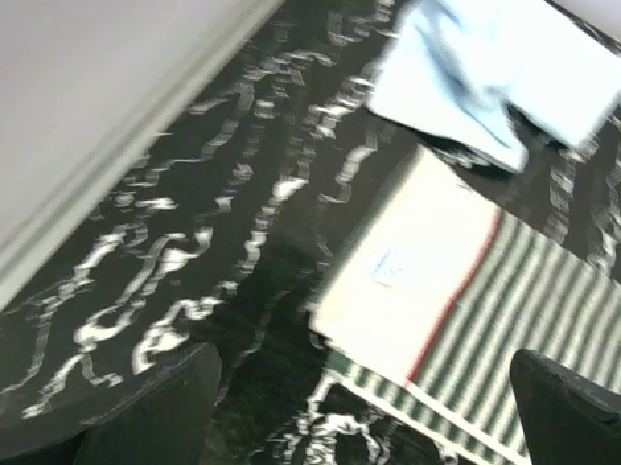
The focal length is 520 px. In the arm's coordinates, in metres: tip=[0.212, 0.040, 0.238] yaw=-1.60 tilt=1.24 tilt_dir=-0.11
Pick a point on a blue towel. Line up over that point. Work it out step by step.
Blue towel: at (480, 46)
Spot straight below the gripper: (286, 438)
Error right in the image ≈ 0.144 m
Error up in the image ≈ 0.347 m
Image right, in the arm's axes = (cos(yaw), sin(yaw)) = (cos(-1.60), sin(-1.60)) = (-0.029, -1.000)
Image up, in the arm's axes = (-sin(yaw), cos(yaw)) = (1.000, -0.029)
Move = error right × image right + error up × image up = 0.144 × (-0.029, -1.000) + 0.347 × (1.000, -0.029) = (0.343, -0.154) m
New position = tip + move = (0.212, 0.040) + (0.343, -0.154) = (0.555, -0.114) m
Length of the move = √(0.343² + (-0.154)²) = 0.376 m
Lined up before moving (within 0.02 m)? 0.376 ≥ 0.02, so no
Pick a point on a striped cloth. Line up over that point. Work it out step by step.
Striped cloth: at (530, 296)
Spot straight below the gripper: (286, 438)
Error right in the image ≈ 0.200 m
Error up in the image ≈ 0.128 m
Image right, in the arm's axes = (cos(yaw), sin(yaw)) = (cos(-1.60), sin(-1.60)) = (-0.029, -1.000)
Image up, in the arm's axes = (-sin(yaw), cos(yaw)) = (1.000, -0.029)
Move = error right × image right + error up × image up = 0.200 × (-0.029, -1.000) + 0.128 × (1.000, -0.029) = (0.122, -0.204) m
New position = tip + move = (0.212, 0.040) + (0.122, -0.204) = (0.334, -0.164) m
Length of the move = √(0.122² + (-0.204)²) = 0.238 m
Lined up before moving (within 0.02 m)? 0.238 ≥ 0.02, so no
